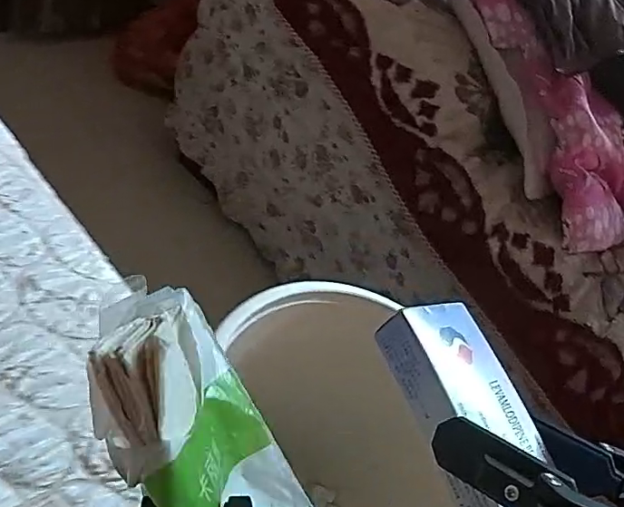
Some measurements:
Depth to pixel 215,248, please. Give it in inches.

37.0 inches.

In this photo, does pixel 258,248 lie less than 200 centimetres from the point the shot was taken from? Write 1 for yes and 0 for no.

1

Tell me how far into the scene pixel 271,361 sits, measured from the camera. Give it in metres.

0.442 metres.

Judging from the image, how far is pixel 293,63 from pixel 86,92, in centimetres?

57.9 centimetres.

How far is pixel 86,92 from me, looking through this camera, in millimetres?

1117 millimetres.

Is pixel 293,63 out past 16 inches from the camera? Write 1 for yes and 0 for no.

1

